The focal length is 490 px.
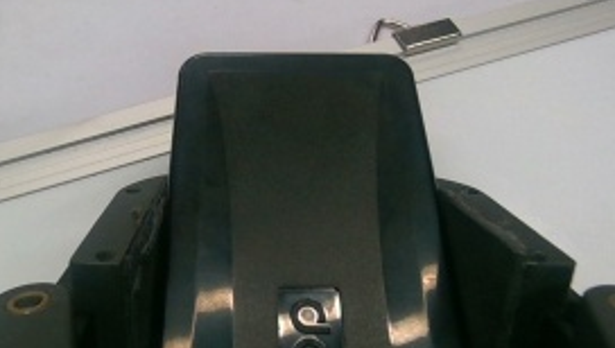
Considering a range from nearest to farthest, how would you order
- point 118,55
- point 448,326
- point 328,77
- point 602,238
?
point 448,326, point 328,77, point 602,238, point 118,55

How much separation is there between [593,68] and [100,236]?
0.481 feet

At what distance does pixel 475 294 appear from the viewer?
8.0 centimetres

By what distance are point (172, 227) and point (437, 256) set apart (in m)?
0.046

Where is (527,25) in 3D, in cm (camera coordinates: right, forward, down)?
(6.5, 16.0, -4.4)

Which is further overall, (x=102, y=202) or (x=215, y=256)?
(x=102, y=202)

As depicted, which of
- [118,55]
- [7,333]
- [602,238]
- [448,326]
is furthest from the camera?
[118,55]

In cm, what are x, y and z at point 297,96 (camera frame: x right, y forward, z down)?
(-0.2, 9.8, -1.5)

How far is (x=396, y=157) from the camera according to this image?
94 mm

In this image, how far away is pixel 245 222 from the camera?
84 mm

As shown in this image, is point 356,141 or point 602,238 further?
point 602,238

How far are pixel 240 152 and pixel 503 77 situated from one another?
0.093 metres

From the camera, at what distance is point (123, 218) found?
0.078 meters

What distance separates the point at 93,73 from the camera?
152mm

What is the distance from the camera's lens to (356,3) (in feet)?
0.588

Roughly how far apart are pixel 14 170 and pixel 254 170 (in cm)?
7.0

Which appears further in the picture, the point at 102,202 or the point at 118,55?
the point at 118,55

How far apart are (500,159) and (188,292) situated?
0.094 m

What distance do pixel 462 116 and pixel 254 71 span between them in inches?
2.67

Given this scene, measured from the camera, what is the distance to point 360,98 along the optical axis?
0.099 m

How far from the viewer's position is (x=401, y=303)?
0.080 metres

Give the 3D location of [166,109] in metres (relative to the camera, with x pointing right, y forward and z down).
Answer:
(-0.038, 0.130, -0.017)

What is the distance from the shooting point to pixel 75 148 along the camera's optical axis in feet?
0.399
